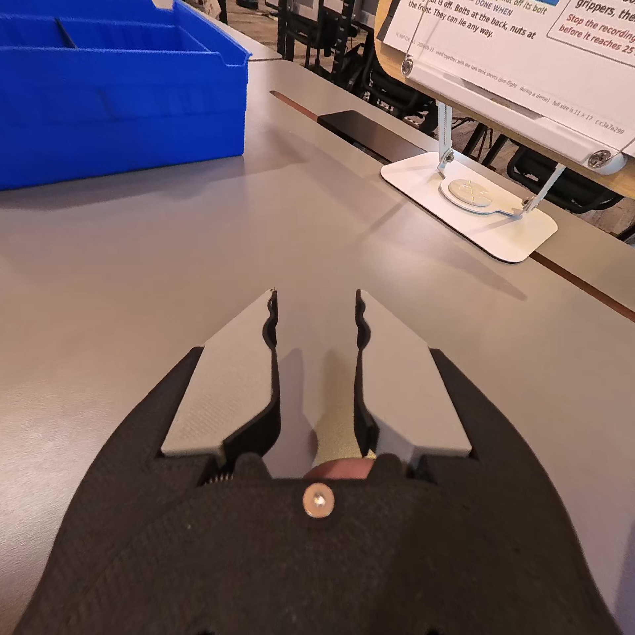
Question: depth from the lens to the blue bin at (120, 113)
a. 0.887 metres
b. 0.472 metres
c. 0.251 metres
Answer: c

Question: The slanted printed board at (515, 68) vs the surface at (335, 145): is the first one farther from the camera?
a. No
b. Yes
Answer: a

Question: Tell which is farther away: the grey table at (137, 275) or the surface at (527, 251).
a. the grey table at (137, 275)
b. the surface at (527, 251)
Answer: b

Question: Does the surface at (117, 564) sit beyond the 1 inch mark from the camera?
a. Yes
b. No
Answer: a

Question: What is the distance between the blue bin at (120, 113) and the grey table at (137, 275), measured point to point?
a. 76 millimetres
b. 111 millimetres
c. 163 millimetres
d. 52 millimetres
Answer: c

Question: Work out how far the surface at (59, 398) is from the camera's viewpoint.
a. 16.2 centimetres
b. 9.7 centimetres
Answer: a

